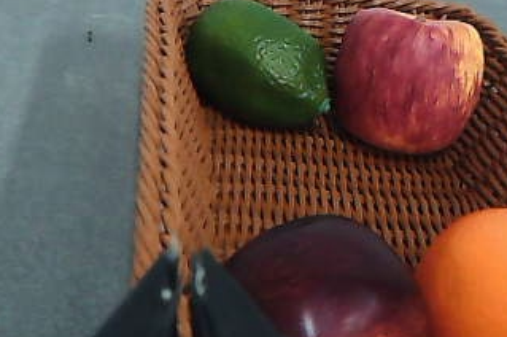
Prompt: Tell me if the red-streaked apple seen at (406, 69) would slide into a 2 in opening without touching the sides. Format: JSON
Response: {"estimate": false}

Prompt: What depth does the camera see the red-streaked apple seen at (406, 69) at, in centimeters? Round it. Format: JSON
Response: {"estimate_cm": 34}

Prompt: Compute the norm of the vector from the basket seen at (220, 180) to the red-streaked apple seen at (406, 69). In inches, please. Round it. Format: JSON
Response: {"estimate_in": 4}

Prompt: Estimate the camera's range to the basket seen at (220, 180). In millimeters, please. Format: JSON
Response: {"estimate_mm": 340}

